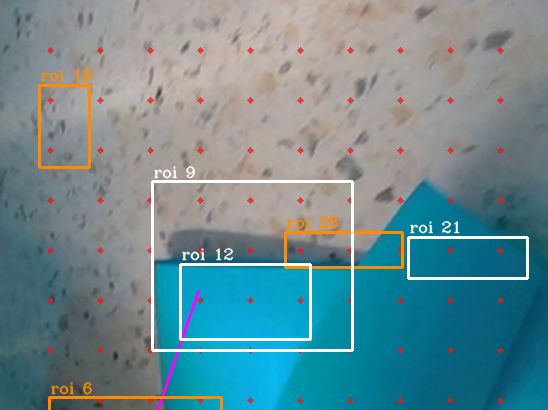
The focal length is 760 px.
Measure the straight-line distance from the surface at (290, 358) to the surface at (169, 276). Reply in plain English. The distance is about 30 millimetres.
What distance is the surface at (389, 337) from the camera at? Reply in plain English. It's 115 millimetres away.
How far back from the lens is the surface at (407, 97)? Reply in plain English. 120 millimetres, roughly.
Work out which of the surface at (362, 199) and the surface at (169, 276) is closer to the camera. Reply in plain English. the surface at (362, 199)
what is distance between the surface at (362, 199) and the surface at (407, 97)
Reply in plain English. Straight line: 17 millimetres.
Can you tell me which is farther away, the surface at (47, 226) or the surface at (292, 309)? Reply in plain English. The surface at (47, 226) is farther.
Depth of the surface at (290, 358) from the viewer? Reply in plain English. Approximately 131 millimetres.
